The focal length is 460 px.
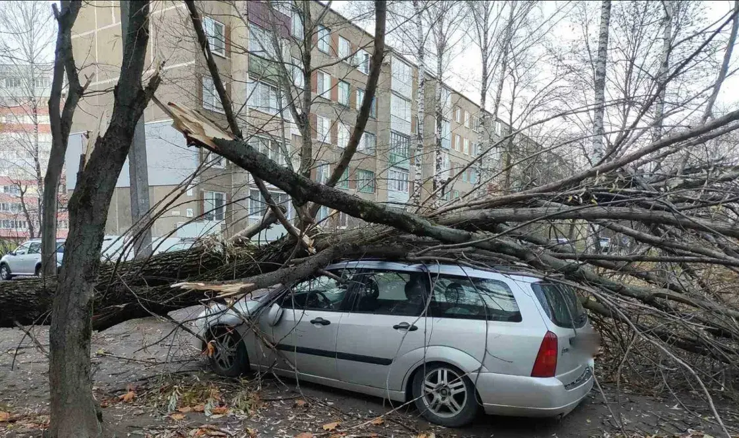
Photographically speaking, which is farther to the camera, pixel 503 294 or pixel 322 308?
pixel 322 308

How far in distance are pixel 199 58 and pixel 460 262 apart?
21.6ft

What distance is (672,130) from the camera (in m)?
5.86

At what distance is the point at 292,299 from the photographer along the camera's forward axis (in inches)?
170

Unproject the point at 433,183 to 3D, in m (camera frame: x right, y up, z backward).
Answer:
(0.92, 0.51, -6.61)

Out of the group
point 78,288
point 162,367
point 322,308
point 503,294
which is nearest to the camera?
point 78,288

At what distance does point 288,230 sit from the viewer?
4664 millimetres

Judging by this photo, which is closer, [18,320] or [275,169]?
[275,169]

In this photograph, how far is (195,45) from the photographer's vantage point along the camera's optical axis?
627cm

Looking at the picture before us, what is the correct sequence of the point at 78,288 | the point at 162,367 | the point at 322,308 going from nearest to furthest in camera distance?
the point at 78,288, the point at 322,308, the point at 162,367

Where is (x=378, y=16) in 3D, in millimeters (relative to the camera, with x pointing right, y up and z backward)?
(60, 1326, -3021)

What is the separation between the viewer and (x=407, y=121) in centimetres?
2886

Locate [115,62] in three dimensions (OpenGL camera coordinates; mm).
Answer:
(-4748, 2933, -8648)

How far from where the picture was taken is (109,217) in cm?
2297

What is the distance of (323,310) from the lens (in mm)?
4680

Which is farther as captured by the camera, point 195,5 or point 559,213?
point 559,213

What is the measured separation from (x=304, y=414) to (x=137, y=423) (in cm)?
138

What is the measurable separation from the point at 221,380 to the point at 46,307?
6.36ft

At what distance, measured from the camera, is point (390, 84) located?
23.0 meters

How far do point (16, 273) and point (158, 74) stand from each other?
17.7 m

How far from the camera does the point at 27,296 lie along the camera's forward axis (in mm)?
4758

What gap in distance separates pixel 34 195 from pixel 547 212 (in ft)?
120

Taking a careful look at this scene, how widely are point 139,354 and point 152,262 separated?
2.07m
